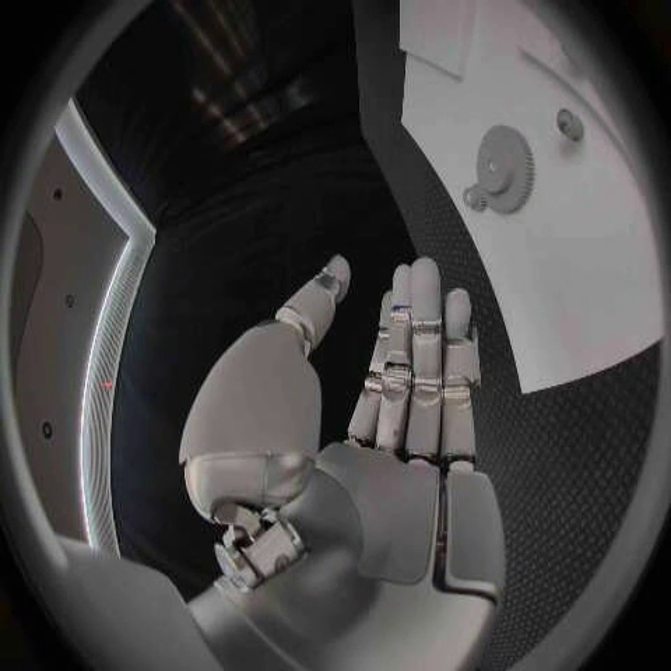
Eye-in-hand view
Operator: What's the difference between how far the spot at <270, 200> is and how far the spot at <178, 311> is from the camera? Roughly is fine.
Robot: 24 cm
Operator: What's the difference between how far the spot at <290, 239> is and how far the spot at <449, 193> is from the camera? Roughly is fine.
Robot: 81 cm
Operator: What's the difference between how far the spot at <456, 260> is and how far the spot at <499, 253> is from the camera? Roughly is fine.
Robot: 9 cm
Operator: How far is the spot at <456, 260> away from the spot at <178, 311>? Roughly is fine.
Robot: 130 cm
